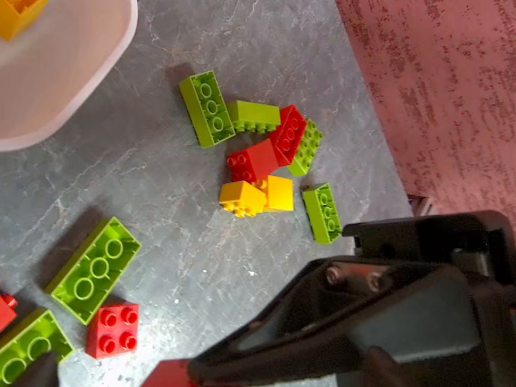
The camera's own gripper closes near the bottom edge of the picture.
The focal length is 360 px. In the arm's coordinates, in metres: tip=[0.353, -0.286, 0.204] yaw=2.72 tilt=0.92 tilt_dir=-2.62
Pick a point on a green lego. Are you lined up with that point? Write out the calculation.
Green lego: pixel (81, 287)
Where the gripper would land if it went straight down: (192, 366)
Gap right in the picture ≈ 0.030 m, ignoring height (the point only appears left of the landing spot because of the viewpoint)
Gap up in the picture ≈ 0.009 m
Picture right, in the arm's axes = (cos(yaw), sin(yaw)) = (cos(2.72), sin(2.72)) = (-0.912, 0.409)
Picture up, in the arm's axes = (-sin(yaw), cos(yaw)) = (-0.409, -0.912)
Move = gap right × picture right + gap up × picture up = 0.030 × (-0.912, 0.409) + 0.009 × (-0.409, -0.912) = (-0.031, 0.004) m
New position = tip + move = (0.353, -0.286) + (-0.031, 0.004) = (0.322, -0.282) m
Distance to move = √((-0.031)² + 0.004²) = 0.031 m
Lined up (within 0.02 m)? 0.031 ≥ 0.02, so no
